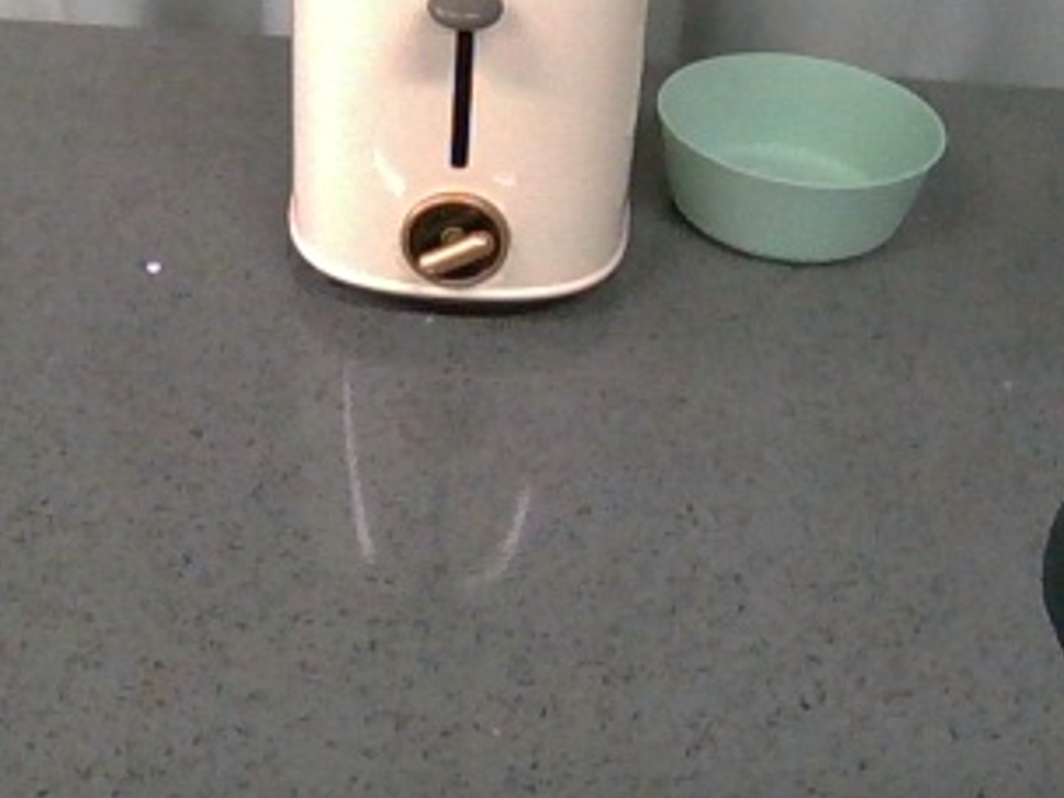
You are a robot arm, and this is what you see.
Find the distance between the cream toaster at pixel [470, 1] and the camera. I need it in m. 0.449 meters
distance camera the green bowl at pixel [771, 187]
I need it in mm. 552 millimeters
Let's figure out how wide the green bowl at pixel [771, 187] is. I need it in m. 0.110 meters
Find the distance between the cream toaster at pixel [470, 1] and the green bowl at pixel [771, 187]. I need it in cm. 17.3 centimeters
